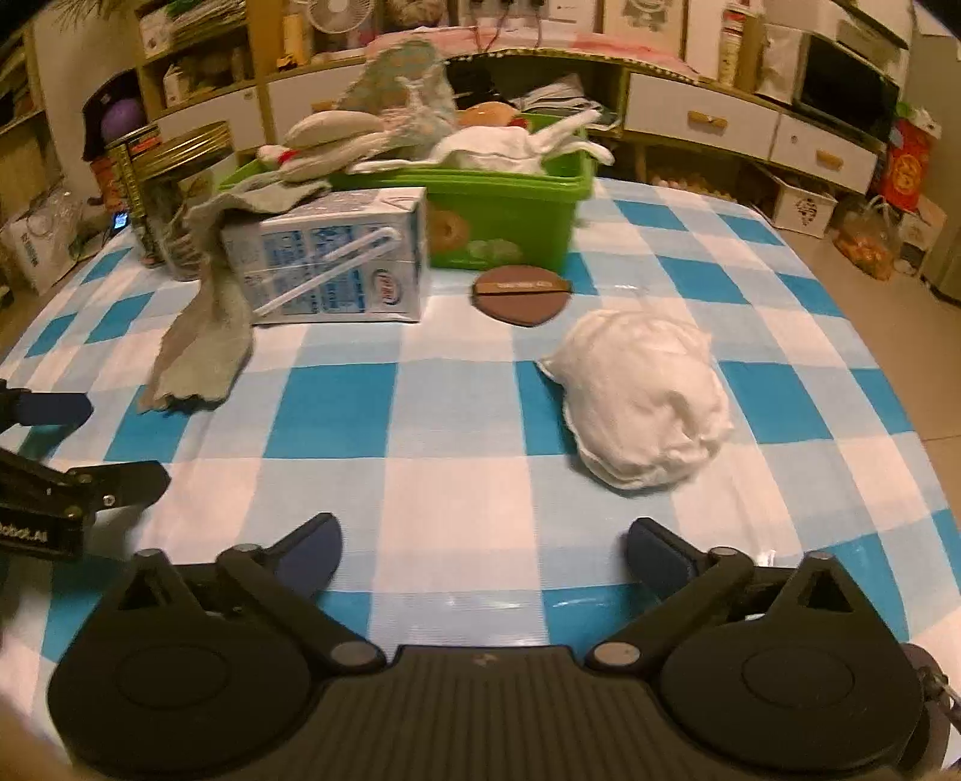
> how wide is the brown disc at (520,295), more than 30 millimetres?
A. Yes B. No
A.
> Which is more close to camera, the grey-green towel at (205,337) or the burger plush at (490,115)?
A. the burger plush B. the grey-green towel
B.
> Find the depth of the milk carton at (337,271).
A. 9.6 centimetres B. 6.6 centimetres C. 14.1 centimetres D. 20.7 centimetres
D.
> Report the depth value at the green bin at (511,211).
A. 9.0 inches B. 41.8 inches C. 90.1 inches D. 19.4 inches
A.
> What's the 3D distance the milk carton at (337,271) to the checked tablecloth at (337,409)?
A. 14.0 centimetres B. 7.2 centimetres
B.
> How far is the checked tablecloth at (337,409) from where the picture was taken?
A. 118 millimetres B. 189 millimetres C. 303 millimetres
B.
